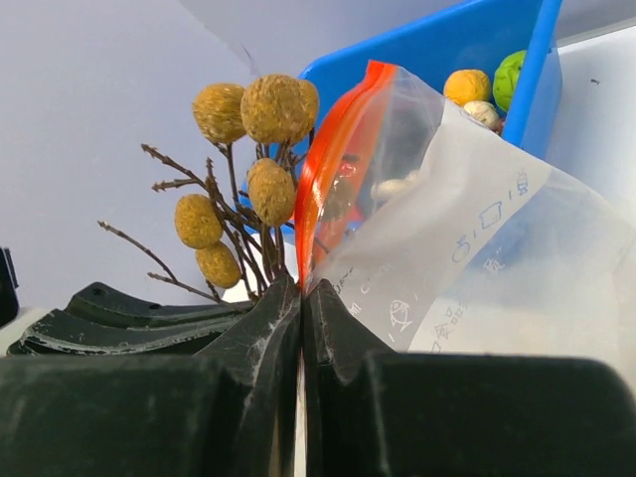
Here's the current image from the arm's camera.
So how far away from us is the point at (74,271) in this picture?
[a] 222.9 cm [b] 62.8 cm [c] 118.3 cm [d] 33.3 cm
[b]
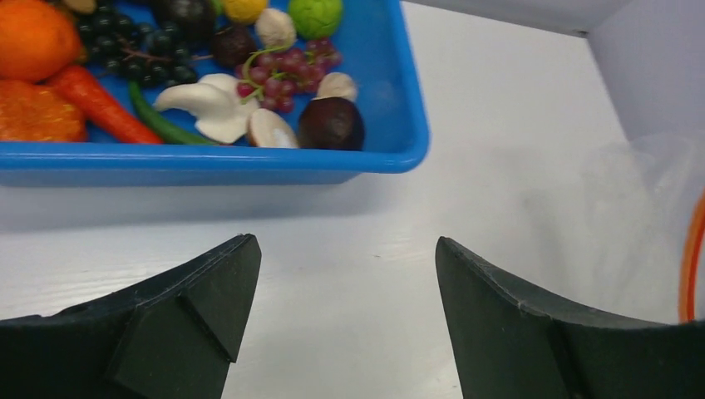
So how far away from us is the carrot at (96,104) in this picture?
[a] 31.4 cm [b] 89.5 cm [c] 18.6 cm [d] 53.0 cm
[a]
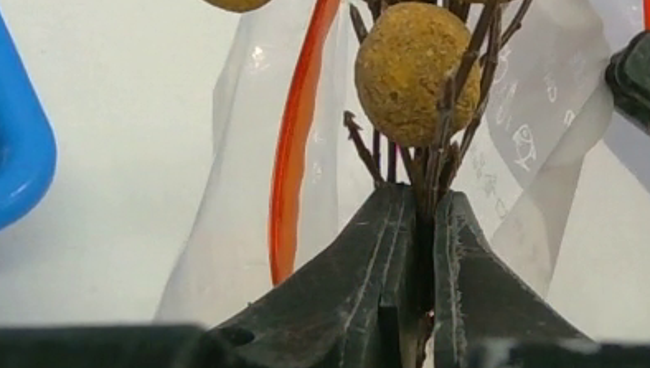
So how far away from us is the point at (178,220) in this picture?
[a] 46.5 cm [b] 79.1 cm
[a]
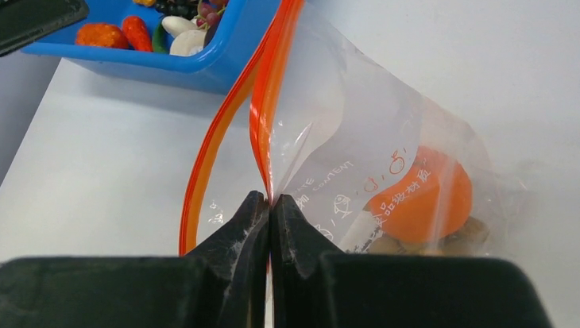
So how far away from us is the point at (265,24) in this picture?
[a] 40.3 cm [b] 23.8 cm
[a]
